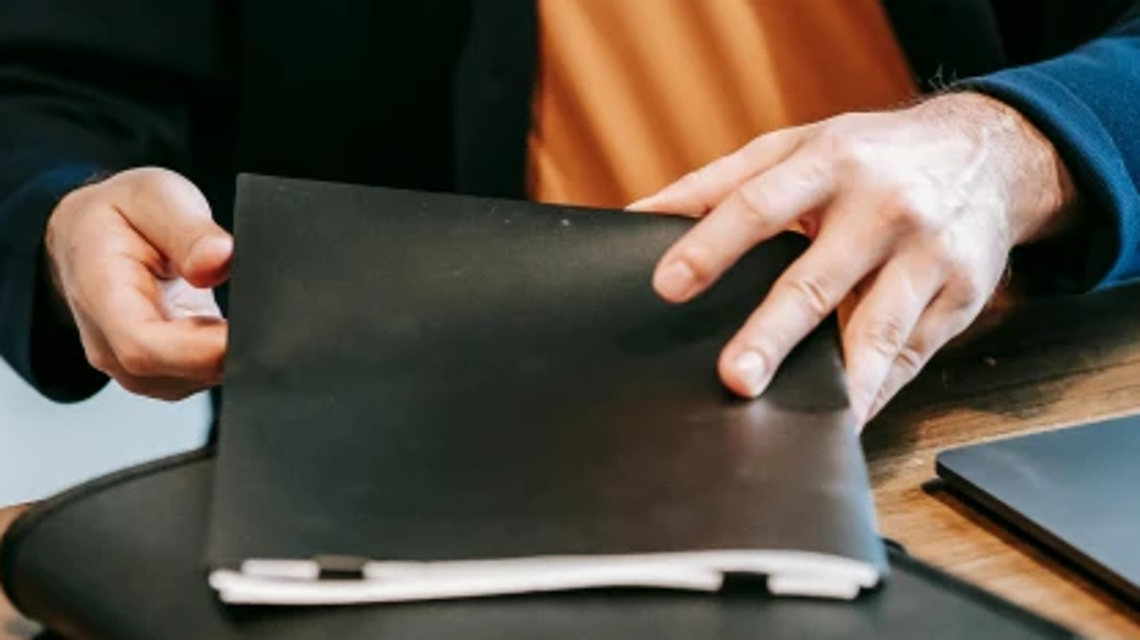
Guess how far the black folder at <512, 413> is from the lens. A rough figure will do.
~52 in
